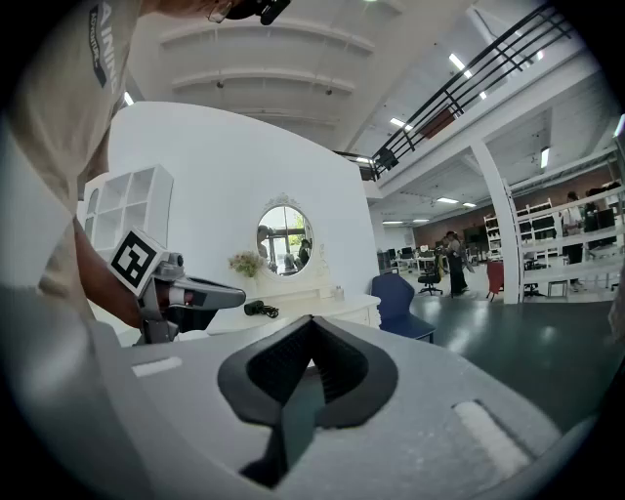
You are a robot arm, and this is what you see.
(1) Please tell me the depth of the small jar at [338, 290] as seen from the camera. Give it in m.
Solution: Roughly 0.91 metres.
(2) Is the surface at [363, 174] farther from the camera than the surface at [285, 236], or is it the other way around?
Solution: The surface at [363, 174] is further away.
(3) Give the depth of the surface at [308, 147] relative to the camera. Give it in m.
Solution: Maybe 1.31 metres.
(4) Give me the range from the camera to the surface at [241, 157]. Give it in m.
Solution: 1.12 metres or so.
